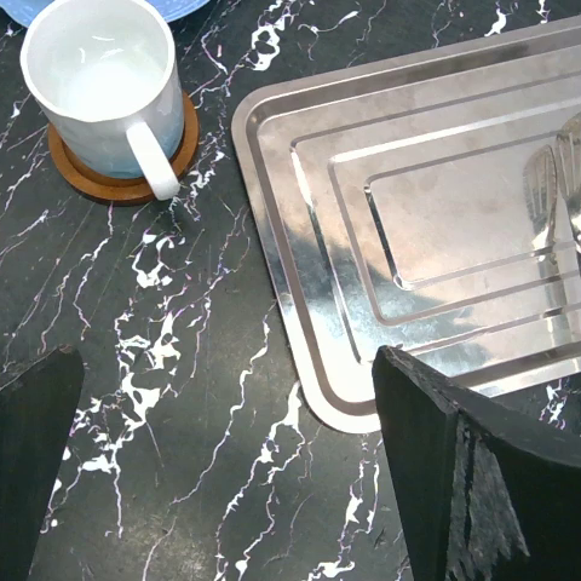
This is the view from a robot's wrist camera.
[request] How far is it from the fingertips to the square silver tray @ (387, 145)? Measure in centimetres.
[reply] 29.7 cm, roughly.
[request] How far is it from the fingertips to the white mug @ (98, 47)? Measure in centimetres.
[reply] 24.6 cm, roughly.
